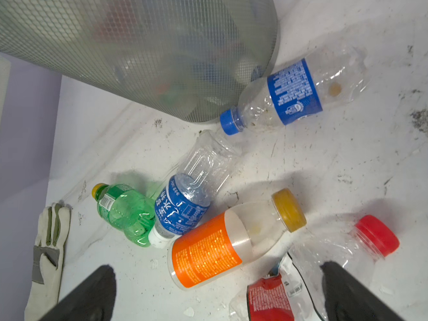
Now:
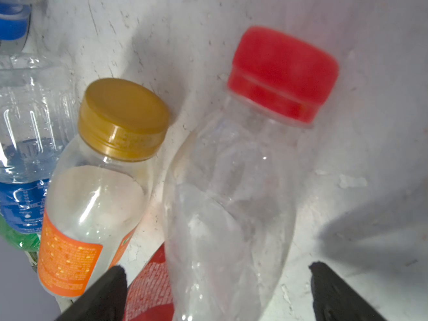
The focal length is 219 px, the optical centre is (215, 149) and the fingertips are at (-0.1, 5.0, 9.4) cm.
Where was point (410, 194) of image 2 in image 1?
[410, 305]
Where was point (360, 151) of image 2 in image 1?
[393, 278]
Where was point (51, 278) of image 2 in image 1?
[189, 266]
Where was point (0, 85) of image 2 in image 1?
[219, 153]
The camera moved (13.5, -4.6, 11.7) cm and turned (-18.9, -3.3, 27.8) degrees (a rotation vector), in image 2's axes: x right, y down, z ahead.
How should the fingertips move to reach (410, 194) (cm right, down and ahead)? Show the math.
In image 1: (410, 305)
Lens distortion: small, but non-square pixels can throw off triangulation
Estimated depth ≈ 7.7 cm
Right of the camera = (x - centre x) * depth / focal length = (410 - 215) * 7.7 / 219 = 6.9 cm
Down from the camera = (y - centre y) * depth / focal length = (194 - 149) * 7.7 / 219 = 1.6 cm
From the fingertips = (right, down, depth) - fingertips = (6.9, 1.6, 7.7) - (-0.1, 5.0, 9.4) = (7.0, -3.4, -1.7) cm
Between the fingers? no
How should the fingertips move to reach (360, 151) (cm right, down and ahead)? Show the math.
In image 1: (393, 278)
Lens distortion: small
Corrected for the turn = (393, 278) rotated by (18.9, 3.3, -27.8) degrees = (425, 106)
Disparity in x = 425 - 360 = 65 px
Pixels from centre = 425 - 215 = 210 px
Depth = (focal length * move right - pixels from centre * move ahead) / disparity = (219 * 13.5 - 210 * 11.7) / 65 = (2956.5 - 2457) / 65 = 499.5 / 65 = 7.7 cm
Right of the camera = (x - centre x) * depth / focal length = (360 - 215) * 7.7 / 219 = 5.1 cm
Down from the camera = (y - centre y) * depth / focal length = (151 - 149) * 7.7 / 219 = 0.1 cm
From the fingertips = (right, down, depth) - fingertips = (5.1, 0.1, 7.7) - (-0.1, 5.0, 9.4) = (5.2, -4.9, -1.7) cm
Between the fingers? no
